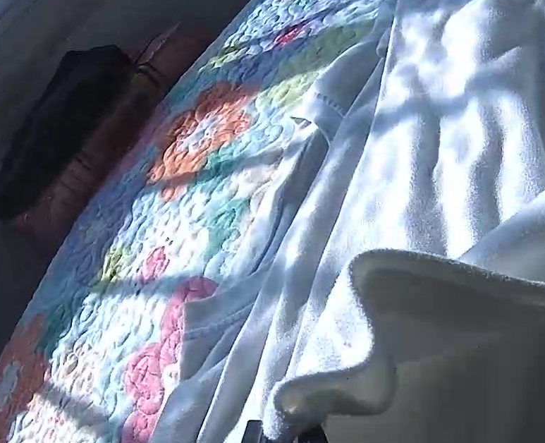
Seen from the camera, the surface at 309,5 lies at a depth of 63.6 centimeters.
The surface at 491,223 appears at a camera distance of 21.7 centimeters.
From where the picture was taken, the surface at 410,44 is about 36.3 centimeters away.
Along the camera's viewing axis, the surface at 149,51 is 85.1 centimeters out.
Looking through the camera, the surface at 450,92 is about 30.2 centimeters away.
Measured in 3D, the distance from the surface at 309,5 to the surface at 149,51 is 33.2 centimeters.
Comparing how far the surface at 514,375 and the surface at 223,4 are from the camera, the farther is the surface at 223,4.
